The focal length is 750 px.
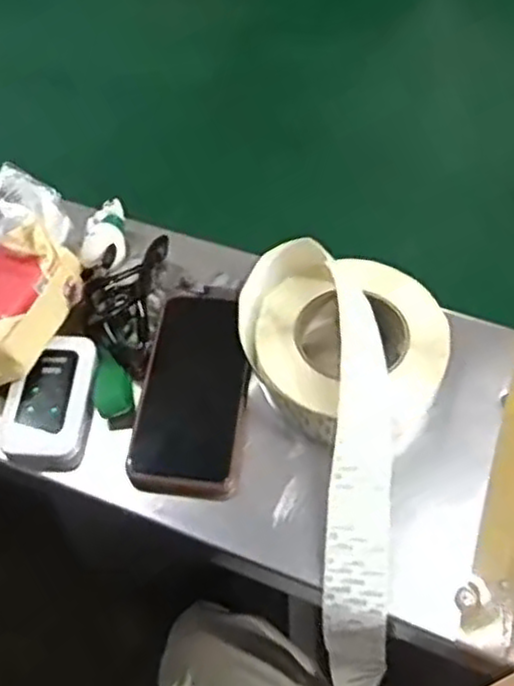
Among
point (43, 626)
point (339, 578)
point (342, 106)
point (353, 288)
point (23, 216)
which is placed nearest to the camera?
point (339, 578)

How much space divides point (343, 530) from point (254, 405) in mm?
119

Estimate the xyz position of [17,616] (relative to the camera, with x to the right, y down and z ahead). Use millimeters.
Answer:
(-330, 376, 1038)

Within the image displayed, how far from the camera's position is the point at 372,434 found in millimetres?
509

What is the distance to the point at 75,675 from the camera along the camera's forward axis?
3.450ft

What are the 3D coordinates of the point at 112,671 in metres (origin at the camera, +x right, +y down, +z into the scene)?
(-0.204, 0.462, 1.071)

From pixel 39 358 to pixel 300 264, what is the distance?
210 millimetres

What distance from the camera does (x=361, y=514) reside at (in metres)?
0.497

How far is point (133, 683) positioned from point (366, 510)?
2.398ft

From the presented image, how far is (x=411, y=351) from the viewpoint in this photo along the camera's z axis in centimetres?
53.8

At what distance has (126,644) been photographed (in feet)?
3.565

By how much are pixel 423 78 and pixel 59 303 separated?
1.889ft

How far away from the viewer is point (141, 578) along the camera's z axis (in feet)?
3.645

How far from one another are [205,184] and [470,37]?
37.3 centimetres

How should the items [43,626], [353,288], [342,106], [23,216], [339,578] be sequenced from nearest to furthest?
[339,578] → [353,288] → [23,216] → [342,106] → [43,626]

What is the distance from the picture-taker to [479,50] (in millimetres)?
899

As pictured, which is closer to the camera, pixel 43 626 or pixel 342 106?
pixel 342 106

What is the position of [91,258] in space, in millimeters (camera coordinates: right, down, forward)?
(-137, -70, 610)

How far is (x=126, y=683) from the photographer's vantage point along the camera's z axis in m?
1.074

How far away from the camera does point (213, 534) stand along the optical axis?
1.669ft

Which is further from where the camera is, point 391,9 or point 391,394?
point 391,9

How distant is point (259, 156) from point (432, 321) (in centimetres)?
46.3

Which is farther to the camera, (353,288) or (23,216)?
(23,216)
